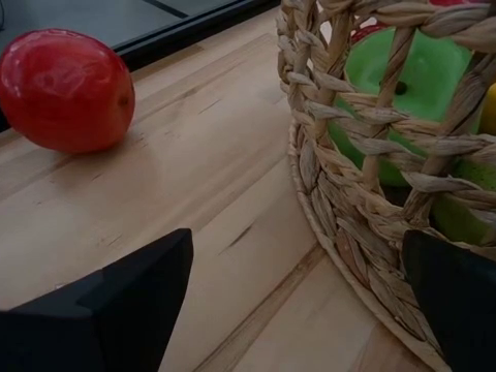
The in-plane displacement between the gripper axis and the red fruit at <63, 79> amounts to 13cm to the left and 5cm up.
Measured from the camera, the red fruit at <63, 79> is 19cm away.
